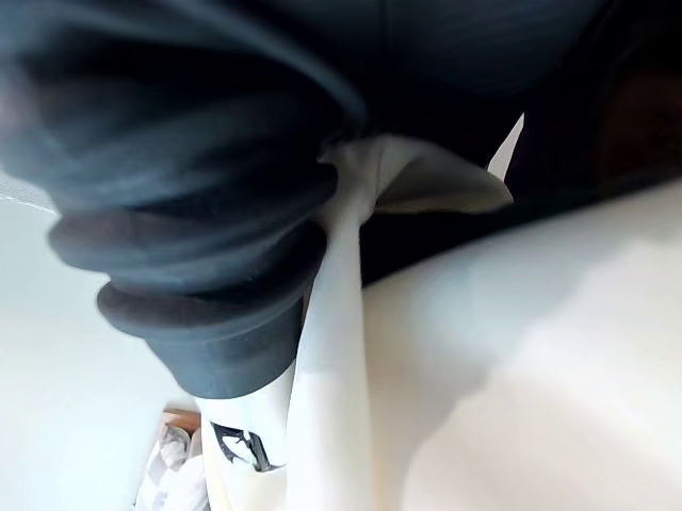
The picture puts the spot at pixel (179, 339) at a depth of six centimetres.
The distance between the lens and the spot at pixel (665, 114) is ten centimetres.
Measured from the camera, the spot at pixel (279, 326) is seven centimetres away.
